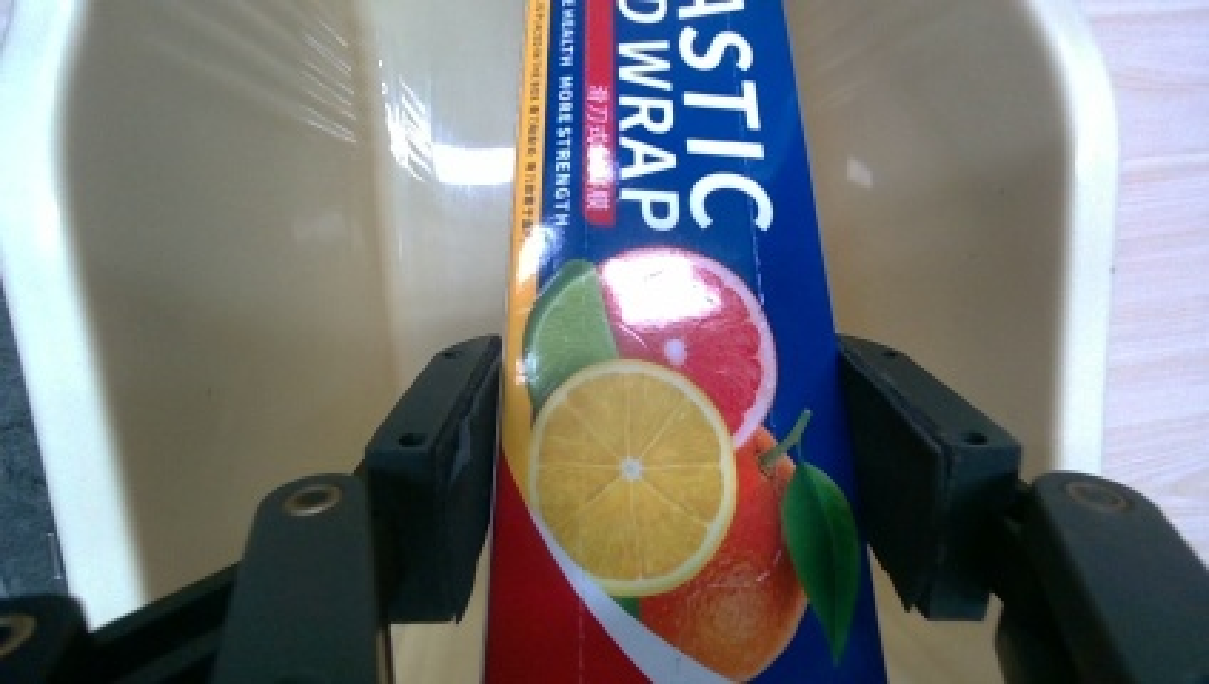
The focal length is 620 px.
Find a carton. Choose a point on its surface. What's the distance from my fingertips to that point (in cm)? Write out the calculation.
Where the fingertips would meet: at (657, 383), depth ≈ 11.4 cm
Carton: at (682, 571), depth ≈ 8.3 cm
Ahead = object depth - fingertip depth = 8.3 - 11.4 = -3.1 cm
Right of the fingertips ≈ 0.1 cm
Down from the fingertips ≈ 2.3 cm
Straight-line distance = √(ahead² + right² + down²) = √((-3.1)² + 0.1² + 2.3²) = 3.9 cm
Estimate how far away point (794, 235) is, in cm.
10.0
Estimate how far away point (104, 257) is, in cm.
8.9
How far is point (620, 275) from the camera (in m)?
0.095
